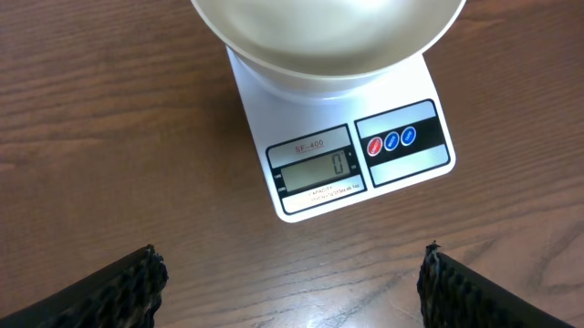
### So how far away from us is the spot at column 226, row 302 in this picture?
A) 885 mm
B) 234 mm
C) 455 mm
B

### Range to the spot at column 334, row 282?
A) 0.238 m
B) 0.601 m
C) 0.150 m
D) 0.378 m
A

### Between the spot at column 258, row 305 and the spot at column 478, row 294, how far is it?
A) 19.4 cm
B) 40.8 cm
A

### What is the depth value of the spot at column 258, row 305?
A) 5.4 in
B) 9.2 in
B

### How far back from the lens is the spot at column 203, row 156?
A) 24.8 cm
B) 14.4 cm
A

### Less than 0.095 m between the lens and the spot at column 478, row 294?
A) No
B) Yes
B

